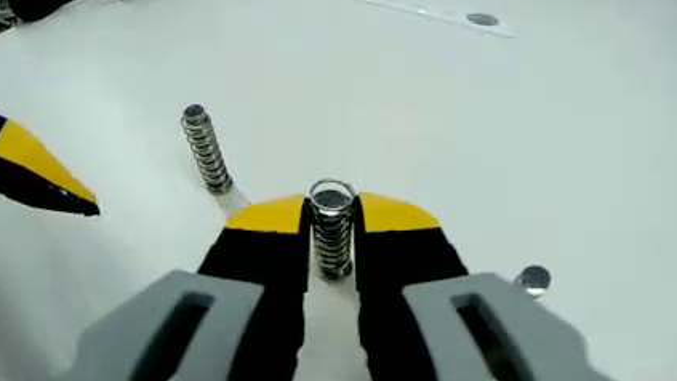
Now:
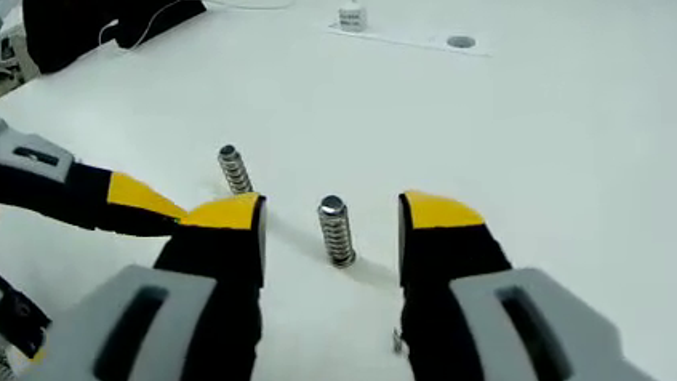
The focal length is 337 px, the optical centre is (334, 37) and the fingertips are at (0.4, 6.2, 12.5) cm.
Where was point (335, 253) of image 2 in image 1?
[325, 262]
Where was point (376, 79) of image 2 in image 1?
[387, 47]
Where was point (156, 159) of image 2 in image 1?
[121, 114]
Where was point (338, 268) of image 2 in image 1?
[330, 282]
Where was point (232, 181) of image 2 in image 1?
[199, 153]
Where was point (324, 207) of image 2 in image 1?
[319, 206]
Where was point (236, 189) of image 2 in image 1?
[202, 163]
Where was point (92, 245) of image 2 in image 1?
[27, 215]
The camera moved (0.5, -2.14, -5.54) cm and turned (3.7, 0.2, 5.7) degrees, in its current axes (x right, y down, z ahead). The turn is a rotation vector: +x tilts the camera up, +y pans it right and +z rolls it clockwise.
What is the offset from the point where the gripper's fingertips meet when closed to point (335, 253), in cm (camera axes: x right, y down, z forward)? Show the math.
Match in image 1: (325, 262)
Lens distortion: significant, but it mostly cancels in the depth
With the camera's turn undone = (325, 262) rotated by (-3.7, -0.2, -5.7) degrees = (348, 295)
Parallax in y = 295 - 253 = 42 px
Pixels from centre = 295 - 37 = 258 px
Depth = (focal length * move down - pixels from centre * move ahead) / parallax = (337 * (-2.14) - 258 * (-5.54)) / 42 = (-721.18 - (-1429.32)) / 42 = 708.14 / 42 = 16.9 cm
Right of the camera: about 0.1 cm
Down from the camera: about 12.8 cm
From the fingertips = (right, down, depth) - fingertips = (0.1, 12.8, 16.9) - (0.4, 6.2, 12.5) = (-0.3, 6.6, 4.4) cm
Would the fingertips close on that exact spot? no
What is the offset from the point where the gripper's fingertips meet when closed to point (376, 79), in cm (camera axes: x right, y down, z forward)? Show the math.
Match in image 1: (387, 47)
Lens distortion: small
With the camera's turn undone = (387, 47) rotated by (-3.7, -0.2, -5.7) degrees = (388, 64)
Parallax in y = 64 - 79 = -15 px
Pixels from centre = 64 - 37 = 27 px
Depth = (focal length * move down - pixels from centre * move ahead) / parallax = (337 * (-2.14) - 27 * (-5.54)) / (-15) = (-721.18 - (-149.58)) / (-15) = -571.6 / (-15) = 38.1 cm
Right of the camera: about 4.9 cm
Down from the camera: about 4.8 cm
From the fingertips = (right, down, depth) - fingertips = (4.9, 4.8, 38.1) - (0.4, 6.2, 12.5) = (4.5, -1.4, 25.6) cm
Would the fingertips close on that exact spot? no
